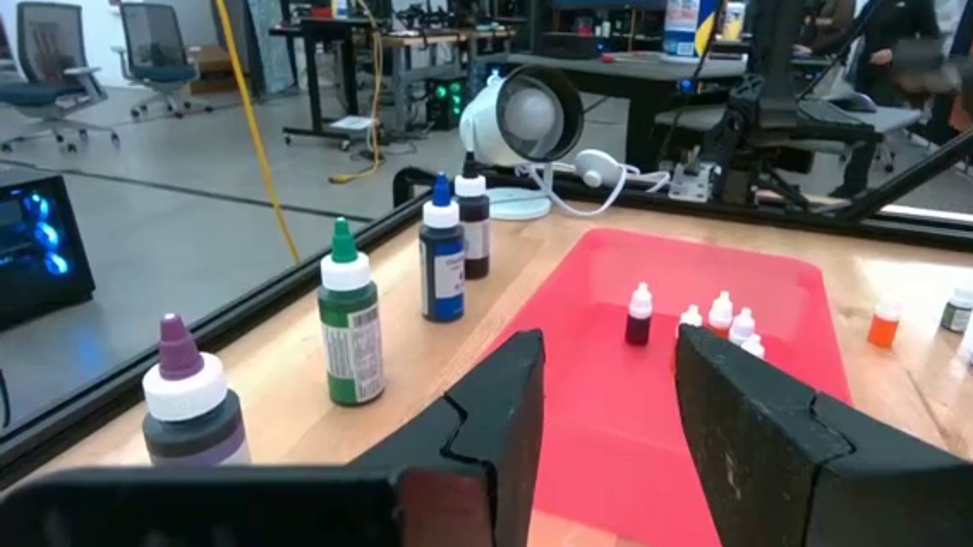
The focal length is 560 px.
**Reading the image from its right edge, does the green-capped bottle at (349, 290) come later than the small food coloring bottle at (639, 323)?**
yes

**Someone behind the camera is looking at the green-capped bottle at (349, 290). Which way should they turn their head to see the small food coloring bottle at (639, 323), left or right?**
right

